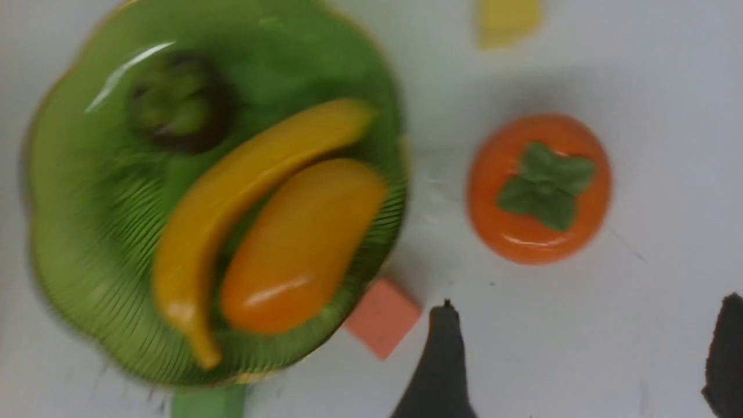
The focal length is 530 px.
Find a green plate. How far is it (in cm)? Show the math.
Pixel: (298, 60)
Edges: (31, 193), (406, 193)
Size in pixels = 406 - 31 = 375 px
Actual size ≈ 24.4 cm
Depth = focal length * actual size / size in pixels = 530 * 24.4 / 375 = 34.5 cm
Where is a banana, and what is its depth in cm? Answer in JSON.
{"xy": [328, 126], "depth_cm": 32.8}
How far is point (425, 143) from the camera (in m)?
0.360
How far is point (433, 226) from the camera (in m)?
0.354
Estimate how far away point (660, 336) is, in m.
0.328
